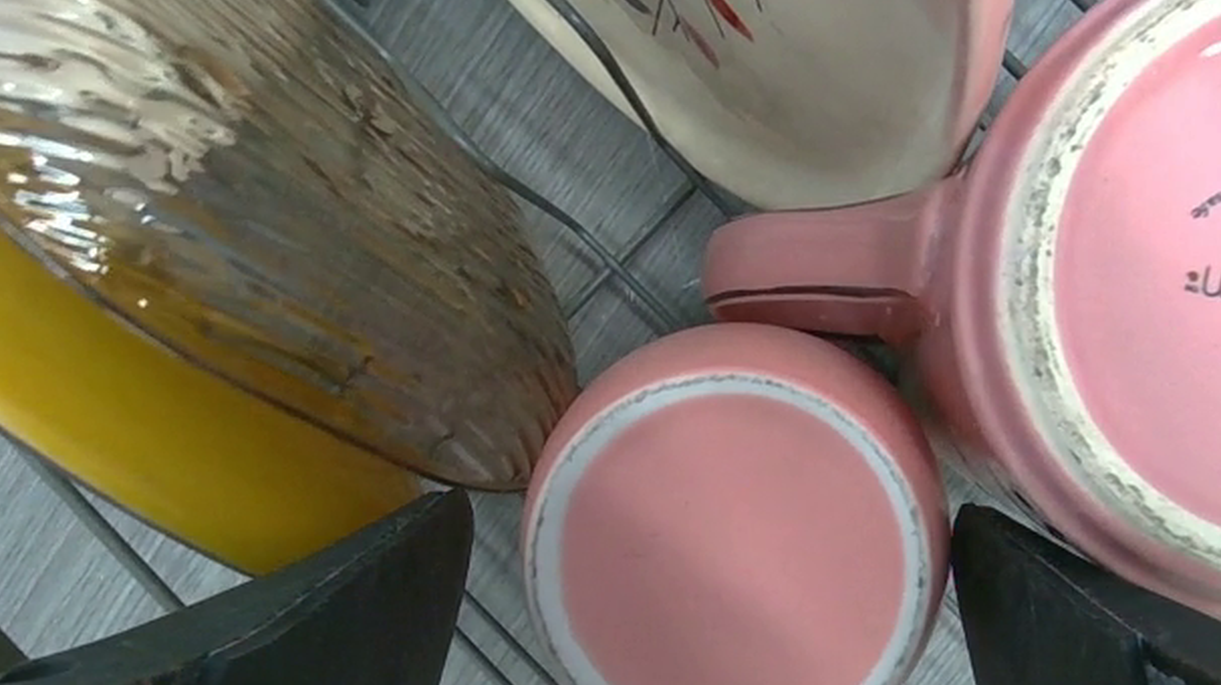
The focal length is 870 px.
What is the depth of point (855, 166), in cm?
16.8
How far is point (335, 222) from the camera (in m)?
0.133
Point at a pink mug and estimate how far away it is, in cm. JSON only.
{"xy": [738, 518], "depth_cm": 11.9}
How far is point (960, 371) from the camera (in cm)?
11.1
